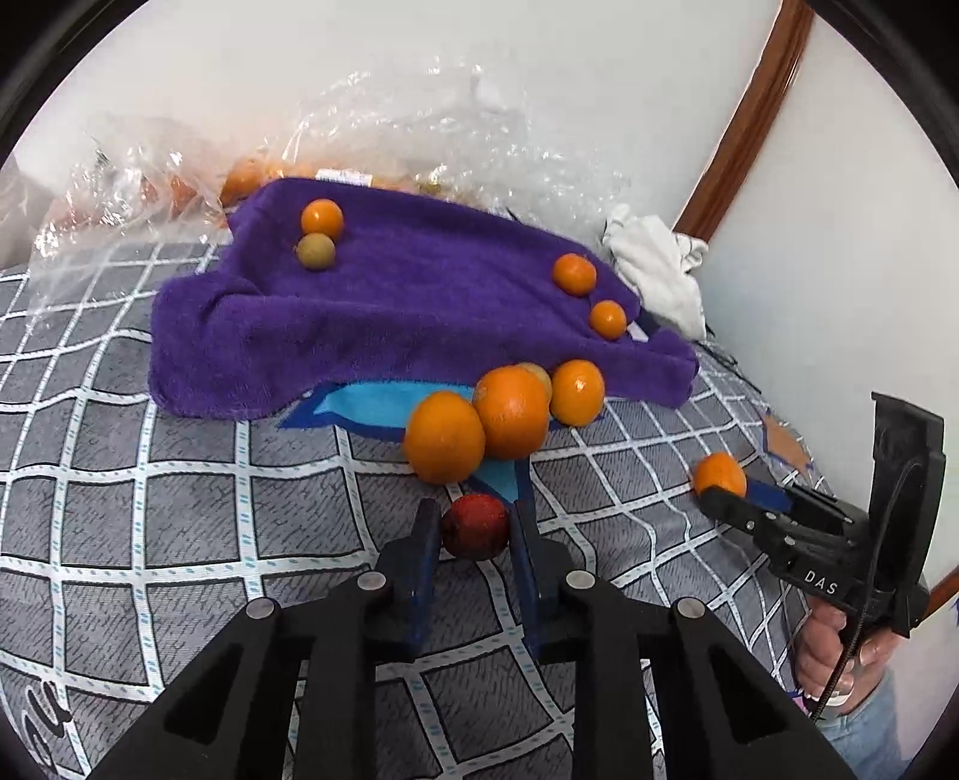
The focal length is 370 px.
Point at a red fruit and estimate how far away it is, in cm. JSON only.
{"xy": [474, 526], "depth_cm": 11.1}
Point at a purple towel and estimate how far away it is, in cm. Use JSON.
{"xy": [434, 291], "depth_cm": 24.1}
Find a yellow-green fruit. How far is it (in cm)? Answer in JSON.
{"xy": [314, 250], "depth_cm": 19.7}
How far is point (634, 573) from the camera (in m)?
0.148
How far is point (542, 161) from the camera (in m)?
0.374
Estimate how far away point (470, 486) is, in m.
0.152
